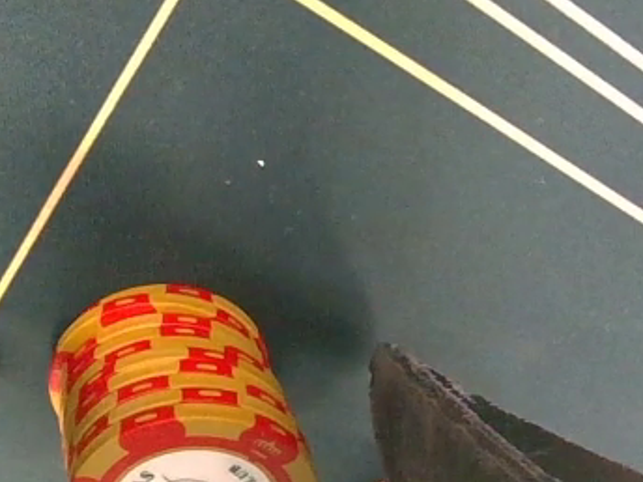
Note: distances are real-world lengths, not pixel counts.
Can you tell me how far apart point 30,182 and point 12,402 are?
0.165 ft

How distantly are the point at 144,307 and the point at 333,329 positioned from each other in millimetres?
37

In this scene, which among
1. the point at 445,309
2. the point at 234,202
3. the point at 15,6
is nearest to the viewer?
the point at 15,6

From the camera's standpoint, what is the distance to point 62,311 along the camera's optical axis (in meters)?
0.142

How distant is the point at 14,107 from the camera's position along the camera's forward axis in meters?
0.120

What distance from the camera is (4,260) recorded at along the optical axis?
0.135m

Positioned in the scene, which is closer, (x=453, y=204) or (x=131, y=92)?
(x=131, y=92)

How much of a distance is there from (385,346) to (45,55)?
80 mm

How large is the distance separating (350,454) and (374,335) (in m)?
0.033

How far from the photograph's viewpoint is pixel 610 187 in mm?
148

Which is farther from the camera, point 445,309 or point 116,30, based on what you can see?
point 445,309

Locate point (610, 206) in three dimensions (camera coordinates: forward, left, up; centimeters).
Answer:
(15.0, -4.9, 0.6)

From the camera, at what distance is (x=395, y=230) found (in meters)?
0.145

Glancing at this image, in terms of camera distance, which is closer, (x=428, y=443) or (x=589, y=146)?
(x=428, y=443)

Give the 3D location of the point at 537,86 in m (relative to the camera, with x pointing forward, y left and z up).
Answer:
(0.135, -0.033, 0.024)

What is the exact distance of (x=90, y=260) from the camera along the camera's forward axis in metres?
0.138

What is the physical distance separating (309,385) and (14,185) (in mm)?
70

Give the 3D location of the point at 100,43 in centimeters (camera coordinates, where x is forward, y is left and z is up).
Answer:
(11.8, 3.3, 2.9)

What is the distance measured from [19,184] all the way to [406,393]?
0.070 metres

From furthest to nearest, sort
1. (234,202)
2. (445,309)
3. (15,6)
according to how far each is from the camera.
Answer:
(445,309)
(234,202)
(15,6)

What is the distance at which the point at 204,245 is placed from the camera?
0.459 feet

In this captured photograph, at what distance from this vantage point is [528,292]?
157 mm

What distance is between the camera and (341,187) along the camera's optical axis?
5.45 inches
